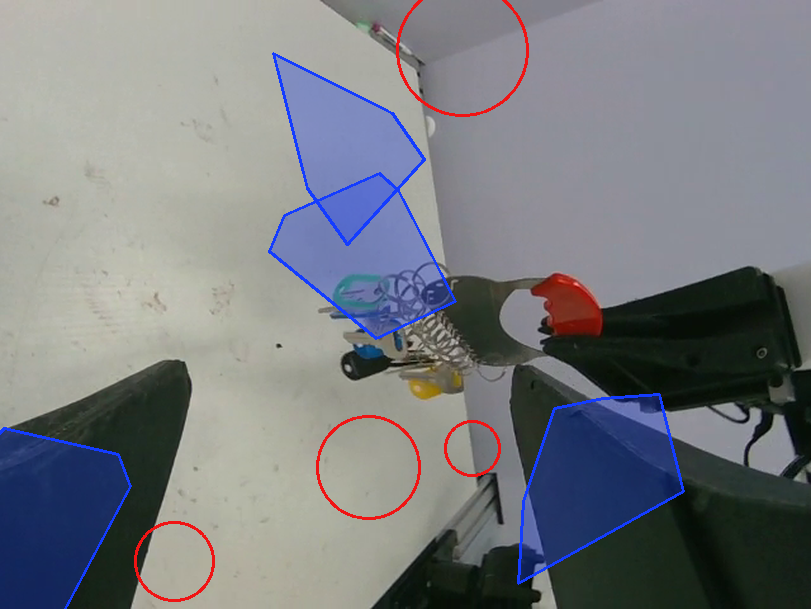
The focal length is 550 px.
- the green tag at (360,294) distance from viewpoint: 13 in
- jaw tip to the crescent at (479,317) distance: 7 in
